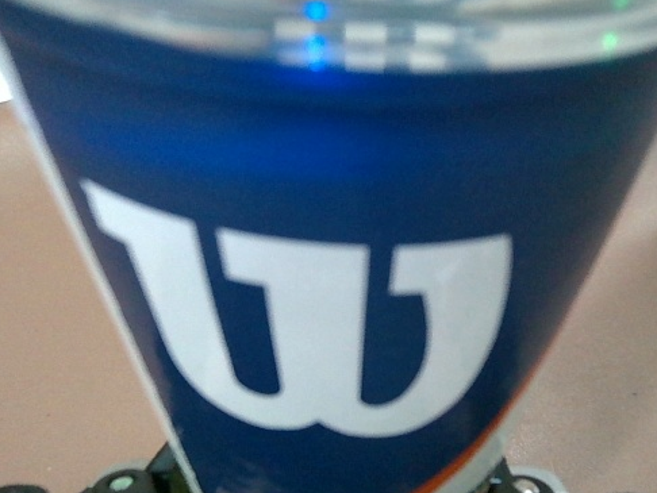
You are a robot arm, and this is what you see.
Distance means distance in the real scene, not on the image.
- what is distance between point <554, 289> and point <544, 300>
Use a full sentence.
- The 3D distance between point <554, 289> and point <544, 300> comes to 8 mm.
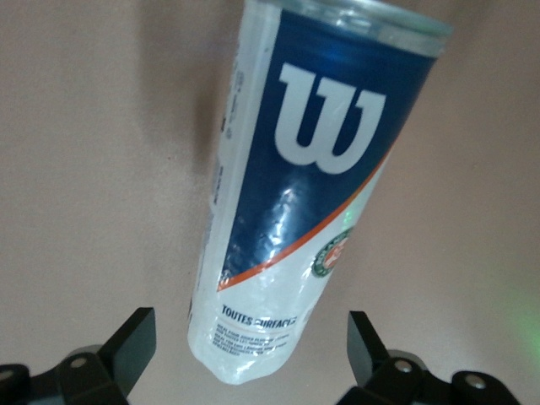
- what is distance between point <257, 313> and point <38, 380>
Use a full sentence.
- The 3D distance between point <257, 313> and point <38, 380> comes to 88 mm.
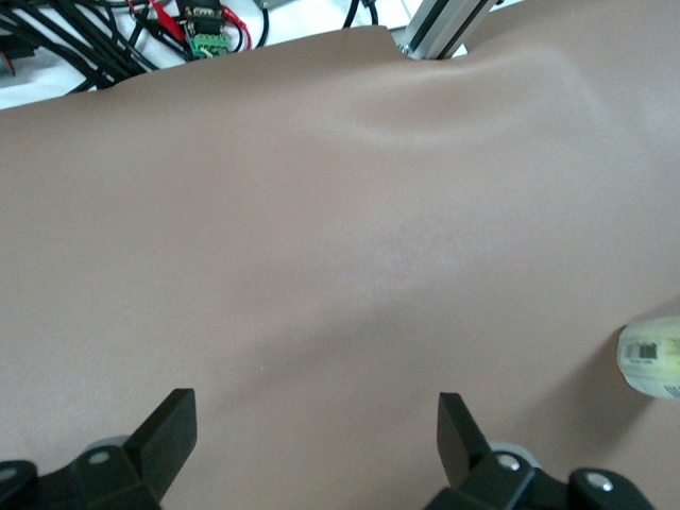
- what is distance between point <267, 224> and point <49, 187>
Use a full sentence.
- The 3D distance between point <267, 224> and point <49, 187> comes to 154 mm.
